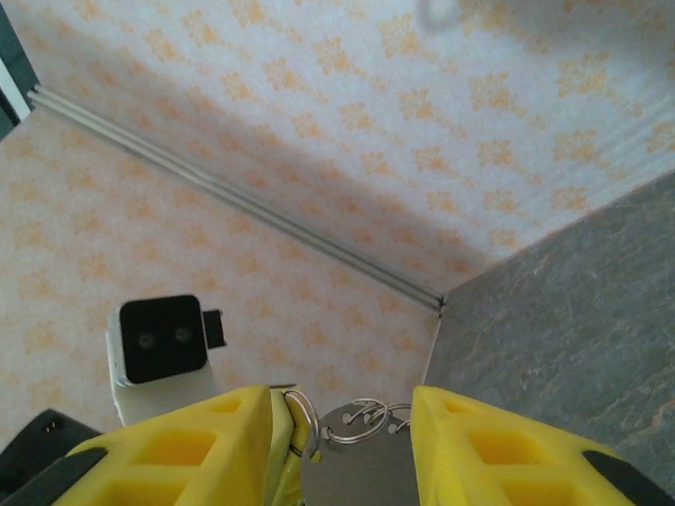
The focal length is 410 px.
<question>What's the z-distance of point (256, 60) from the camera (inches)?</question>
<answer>22.5</answer>
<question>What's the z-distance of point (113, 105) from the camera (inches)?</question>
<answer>31.2</answer>
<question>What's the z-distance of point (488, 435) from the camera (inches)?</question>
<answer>2.7</answer>
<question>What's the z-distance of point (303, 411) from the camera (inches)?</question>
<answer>6.0</answer>
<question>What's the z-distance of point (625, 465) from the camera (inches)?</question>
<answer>2.4</answer>
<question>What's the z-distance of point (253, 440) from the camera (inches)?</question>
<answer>3.0</answer>
